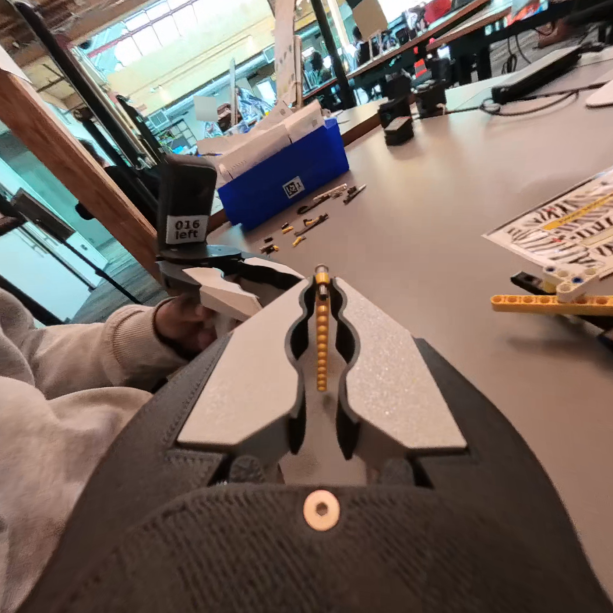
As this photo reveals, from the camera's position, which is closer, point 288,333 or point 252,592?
point 252,592

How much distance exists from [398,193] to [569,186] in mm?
209

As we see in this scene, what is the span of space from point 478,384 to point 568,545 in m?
0.141

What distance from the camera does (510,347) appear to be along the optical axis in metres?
0.179

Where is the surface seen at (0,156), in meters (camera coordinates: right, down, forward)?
(-4.596, -2.267, 4.791)

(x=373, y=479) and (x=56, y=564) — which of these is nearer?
(x=56, y=564)

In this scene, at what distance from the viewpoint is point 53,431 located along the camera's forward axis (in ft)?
0.619

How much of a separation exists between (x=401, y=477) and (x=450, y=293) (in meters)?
0.213

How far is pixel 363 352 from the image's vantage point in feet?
0.288

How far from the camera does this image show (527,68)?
516 mm

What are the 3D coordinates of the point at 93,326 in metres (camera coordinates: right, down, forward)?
(-0.231, 0.022, 0.340)

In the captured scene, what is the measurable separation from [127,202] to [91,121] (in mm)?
1133

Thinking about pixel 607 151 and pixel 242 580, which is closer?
pixel 242 580

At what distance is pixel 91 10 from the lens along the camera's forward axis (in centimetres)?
451.7

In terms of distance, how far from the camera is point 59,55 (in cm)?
63.4

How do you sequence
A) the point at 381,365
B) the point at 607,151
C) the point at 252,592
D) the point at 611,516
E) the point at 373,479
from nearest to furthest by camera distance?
the point at 252,592, the point at 381,365, the point at 611,516, the point at 373,479, the point at 607,151

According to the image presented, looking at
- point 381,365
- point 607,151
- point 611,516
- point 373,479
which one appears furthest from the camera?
point 607,151

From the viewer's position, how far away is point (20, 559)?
0.149 m

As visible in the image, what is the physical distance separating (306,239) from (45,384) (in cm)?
35.6

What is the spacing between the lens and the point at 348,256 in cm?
36.7

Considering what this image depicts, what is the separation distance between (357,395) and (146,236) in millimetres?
2042

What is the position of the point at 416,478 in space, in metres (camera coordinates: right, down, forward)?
(0.023, 0.035, 0.059)

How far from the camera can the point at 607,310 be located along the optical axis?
146 mm
